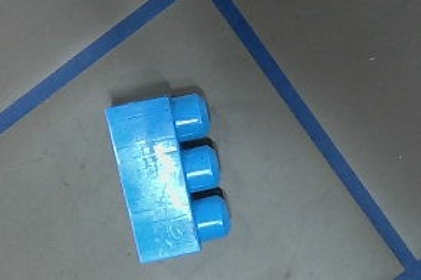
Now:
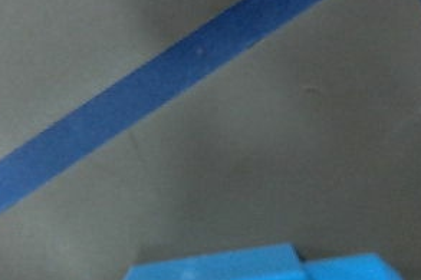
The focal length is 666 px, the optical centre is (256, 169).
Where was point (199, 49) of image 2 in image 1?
[130, 23]
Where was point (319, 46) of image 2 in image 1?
[175, 19]
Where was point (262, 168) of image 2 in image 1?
[157, 66]
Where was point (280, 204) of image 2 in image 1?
[165, 79]
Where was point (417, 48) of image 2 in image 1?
[212, 18]
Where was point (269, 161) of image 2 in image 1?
[160, 63]
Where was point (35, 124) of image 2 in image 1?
[71, 54]
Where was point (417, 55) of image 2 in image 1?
[212, 21]
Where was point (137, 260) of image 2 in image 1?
[113, 103]
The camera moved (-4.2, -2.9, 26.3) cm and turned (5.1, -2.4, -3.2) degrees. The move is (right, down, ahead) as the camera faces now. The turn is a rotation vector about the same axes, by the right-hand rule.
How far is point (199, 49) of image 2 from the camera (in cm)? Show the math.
Same point in image 1: (130, 23)
Lens distortion: small
Without the rotation = (130, 23) rotated by (-5.1, 2.4, 3.2) degrees = (167, 79)
Disparity in x = 167 - 199 = -32 px
Pixels from centre = 167 - 256 = -89 px
Depth = (focal length × move right - pixels from centre × move ahead) / disparity = (666 × (-4.2) - (-89) × 26.3) / (-32) = (-2797.2 - (-2340.7)) / (-32) = -456.5 / (-32) = 14.3 cm
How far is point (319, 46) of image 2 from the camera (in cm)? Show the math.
Same point in image 1: (175, 19)
Lens distortion: small
Without the rotation = (175, 19) rotated by (-5.1, 2.4, 3.2) degrees = (211, 77)
Disparity in x = 211 - 319 = -108 px
Pixels from centre = 211 - 256 = -45 px
Depth = (focal length × move right - pixels from centre × move ahead) / disparity = (666 × (-4.2) - (-45) × 26.3) / (-108) = (-2797.2 - (-1183.5)) / (-108) = -1613.7 / (-108) = 14.9 cm
